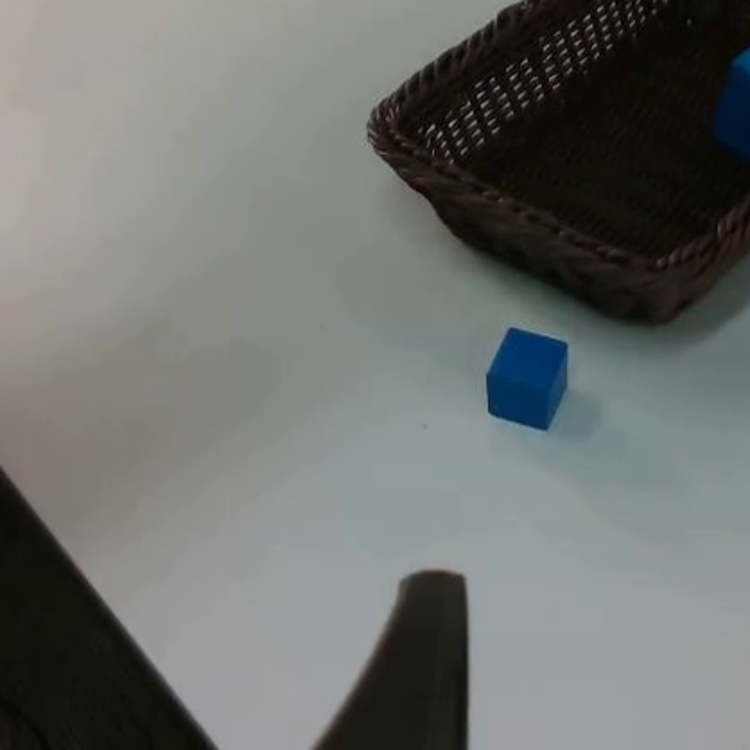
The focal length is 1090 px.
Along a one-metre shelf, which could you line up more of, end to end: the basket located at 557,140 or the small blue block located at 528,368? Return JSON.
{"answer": "the small blue block"}
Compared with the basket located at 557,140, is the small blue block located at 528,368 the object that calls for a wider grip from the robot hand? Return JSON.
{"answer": "no"}
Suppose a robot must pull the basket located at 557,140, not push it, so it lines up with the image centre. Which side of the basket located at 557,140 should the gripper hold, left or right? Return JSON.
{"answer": "left"}
